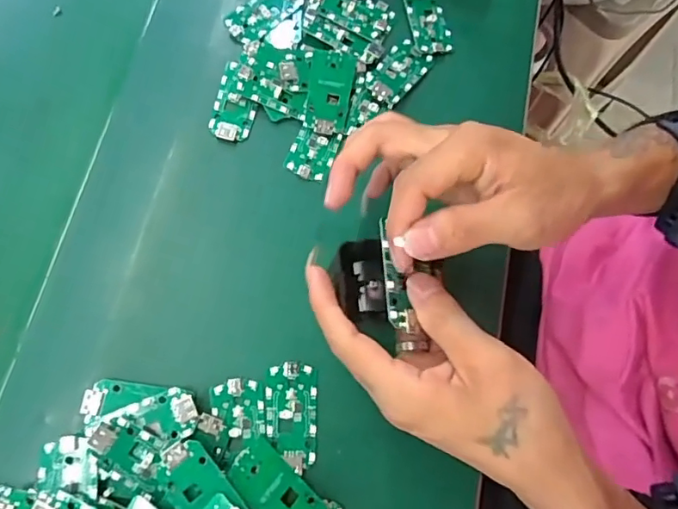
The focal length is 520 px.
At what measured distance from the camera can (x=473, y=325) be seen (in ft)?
0.865

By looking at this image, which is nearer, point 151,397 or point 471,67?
point 151,397

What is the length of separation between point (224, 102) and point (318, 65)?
0.074 metres

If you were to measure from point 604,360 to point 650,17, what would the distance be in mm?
567

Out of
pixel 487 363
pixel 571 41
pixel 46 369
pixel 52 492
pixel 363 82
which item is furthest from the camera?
pixel 571 41

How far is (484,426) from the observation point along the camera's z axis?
0.812ft

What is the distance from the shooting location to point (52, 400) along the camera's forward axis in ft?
1.048

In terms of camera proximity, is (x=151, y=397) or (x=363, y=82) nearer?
(x=151, y=397)

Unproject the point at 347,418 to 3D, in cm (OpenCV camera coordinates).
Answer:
(0.5, 10.2, 33.6)

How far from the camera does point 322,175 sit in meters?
0.366

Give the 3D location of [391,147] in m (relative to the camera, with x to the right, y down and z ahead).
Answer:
(0.029, -0.058, 0.280)

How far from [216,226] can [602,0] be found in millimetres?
652

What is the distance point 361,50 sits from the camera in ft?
1.260

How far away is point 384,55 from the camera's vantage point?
38.7 cm

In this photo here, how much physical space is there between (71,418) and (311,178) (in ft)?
0.699

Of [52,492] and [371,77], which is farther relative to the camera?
[371,77]

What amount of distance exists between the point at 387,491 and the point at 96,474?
171 mm

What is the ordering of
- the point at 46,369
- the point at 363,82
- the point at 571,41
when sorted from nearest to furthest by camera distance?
the point at 46,369, the point at 363,82, the point at 571,41

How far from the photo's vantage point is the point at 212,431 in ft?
1.035

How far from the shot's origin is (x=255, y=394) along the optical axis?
1.084ft

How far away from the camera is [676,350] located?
38.5cm

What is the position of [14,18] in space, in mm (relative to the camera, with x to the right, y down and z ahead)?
(-284, -206, 429)

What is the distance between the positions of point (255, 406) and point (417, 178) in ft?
0.574
